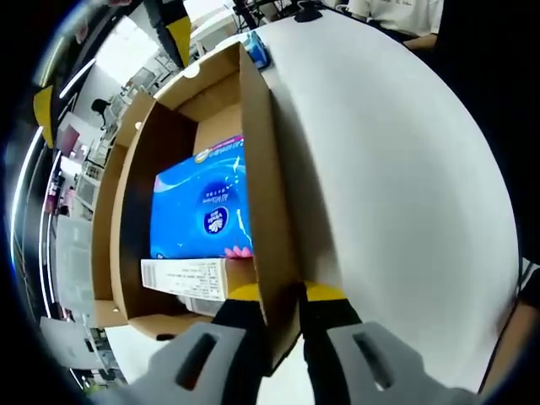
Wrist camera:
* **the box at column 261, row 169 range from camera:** 0.118 metres
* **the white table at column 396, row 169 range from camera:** 0.141 metres
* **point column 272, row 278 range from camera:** 0.092 metres
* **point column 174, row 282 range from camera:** 0.112 metres
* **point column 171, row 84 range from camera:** 0.174 metres
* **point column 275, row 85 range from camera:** 0.225 metres
